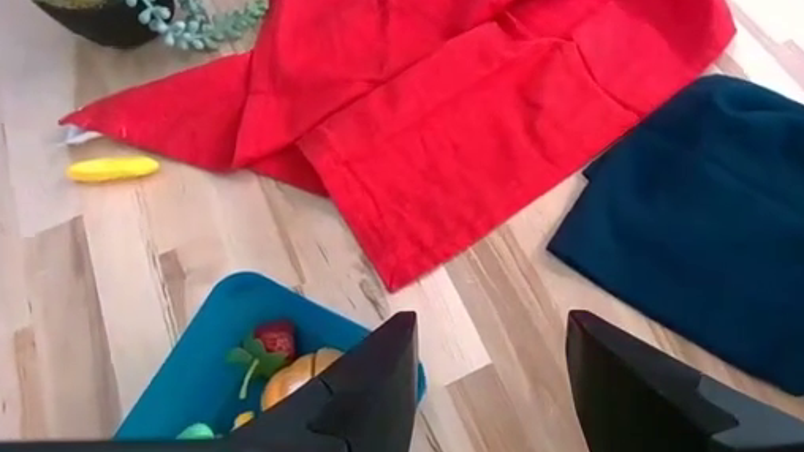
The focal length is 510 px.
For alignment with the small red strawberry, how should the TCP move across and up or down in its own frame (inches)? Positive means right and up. -4.5, -3.9
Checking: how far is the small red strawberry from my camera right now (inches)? 11.9
